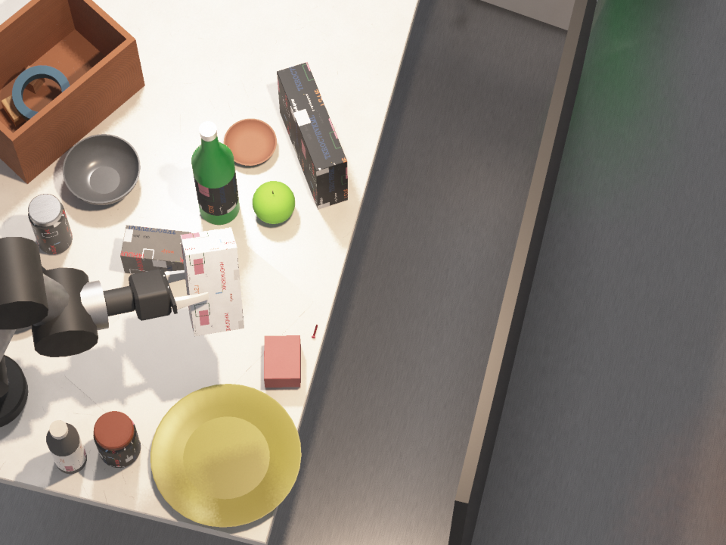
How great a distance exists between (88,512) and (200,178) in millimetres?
1193

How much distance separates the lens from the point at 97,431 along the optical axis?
3.258 m

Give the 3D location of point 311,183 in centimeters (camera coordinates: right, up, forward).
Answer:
(-9.6, 16.5, 352.2)

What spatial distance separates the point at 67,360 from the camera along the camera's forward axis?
11.227 feet

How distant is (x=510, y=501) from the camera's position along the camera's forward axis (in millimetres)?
4291

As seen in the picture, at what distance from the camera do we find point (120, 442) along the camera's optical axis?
325.0 centimetres

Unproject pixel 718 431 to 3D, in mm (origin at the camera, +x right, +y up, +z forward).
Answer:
(814, -365, 4360)

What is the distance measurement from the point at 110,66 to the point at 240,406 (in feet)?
2.215

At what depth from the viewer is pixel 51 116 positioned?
11.347ft

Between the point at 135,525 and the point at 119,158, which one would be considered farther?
the point at 135,525

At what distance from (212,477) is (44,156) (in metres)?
0.698

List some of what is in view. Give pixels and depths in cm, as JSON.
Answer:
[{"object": "jar", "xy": [116, 439], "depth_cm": 325.2}, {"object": "bottle", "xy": [215, 178], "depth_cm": 336.3}]

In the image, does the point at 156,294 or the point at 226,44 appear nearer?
the point at 156,294

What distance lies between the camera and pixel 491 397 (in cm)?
284.3

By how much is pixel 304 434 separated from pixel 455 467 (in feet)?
1.160

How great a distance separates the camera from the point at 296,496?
4.295 metres

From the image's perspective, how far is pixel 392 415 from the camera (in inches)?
172.23

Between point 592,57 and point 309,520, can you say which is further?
point 592,57
